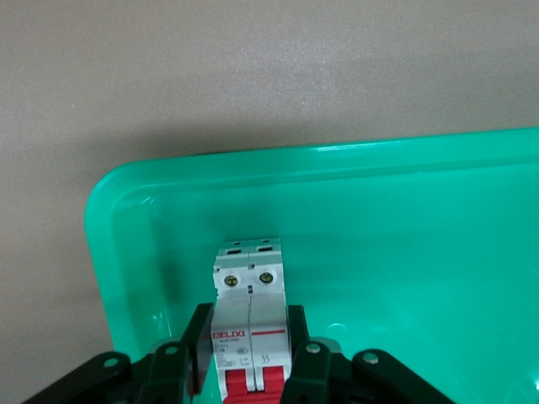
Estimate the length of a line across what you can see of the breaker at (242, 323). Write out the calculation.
Actual span ≈ 3.4 cm
Endpoints: (211, 326), (287, 320)
Span in pixels = √((287 - 211)² + (326 - 320)²) = 76 px
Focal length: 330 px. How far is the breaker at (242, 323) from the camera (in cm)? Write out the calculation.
Distance from the camera = focal length · actual span / span in pixels = 330 · 3.4 / 76 = 14.8 cm
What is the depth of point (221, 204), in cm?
19.8
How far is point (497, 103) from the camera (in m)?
0.185
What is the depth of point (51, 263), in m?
0.209
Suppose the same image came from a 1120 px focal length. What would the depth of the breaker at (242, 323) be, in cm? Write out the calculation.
Distance from the camera = focal length · actual span / span in pixels = 1120 · 3.4 / 76 = 50.1 cm
